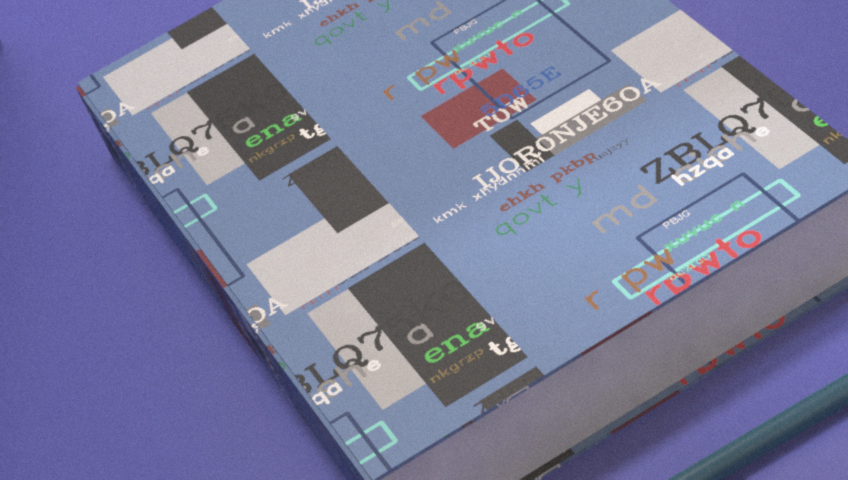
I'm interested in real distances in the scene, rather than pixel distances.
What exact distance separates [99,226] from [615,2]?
0.449ft

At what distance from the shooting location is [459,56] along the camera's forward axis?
19.92 inches

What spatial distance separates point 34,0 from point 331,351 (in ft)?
0.730

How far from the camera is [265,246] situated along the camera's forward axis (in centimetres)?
47.7

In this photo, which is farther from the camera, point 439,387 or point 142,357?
point 142,357

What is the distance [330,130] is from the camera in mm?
500

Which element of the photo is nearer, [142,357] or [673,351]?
[673,351]

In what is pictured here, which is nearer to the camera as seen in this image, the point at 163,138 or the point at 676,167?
the point at 676,167

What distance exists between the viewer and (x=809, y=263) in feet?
1.453

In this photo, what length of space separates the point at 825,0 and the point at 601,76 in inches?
2.66

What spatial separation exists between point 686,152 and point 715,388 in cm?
5.0

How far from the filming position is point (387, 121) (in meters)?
0.496

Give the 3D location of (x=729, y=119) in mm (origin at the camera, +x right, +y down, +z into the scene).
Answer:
(63, -25, 461)

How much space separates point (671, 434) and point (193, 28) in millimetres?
179

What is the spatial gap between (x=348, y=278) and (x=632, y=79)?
0.076m

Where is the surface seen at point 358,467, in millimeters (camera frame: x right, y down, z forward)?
(-12, 43, 421)

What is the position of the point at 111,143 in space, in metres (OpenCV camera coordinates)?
(-0.075, -0.023, 0.539)

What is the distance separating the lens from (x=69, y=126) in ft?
1.893

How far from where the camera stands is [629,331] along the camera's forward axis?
430mm

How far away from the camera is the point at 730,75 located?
471 mm

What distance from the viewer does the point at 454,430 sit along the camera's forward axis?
0.419 meters

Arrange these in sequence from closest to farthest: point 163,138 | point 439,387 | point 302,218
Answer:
point 439,387, point 302,218, point 163,138

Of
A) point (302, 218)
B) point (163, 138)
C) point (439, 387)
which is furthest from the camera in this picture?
point (163, 138)
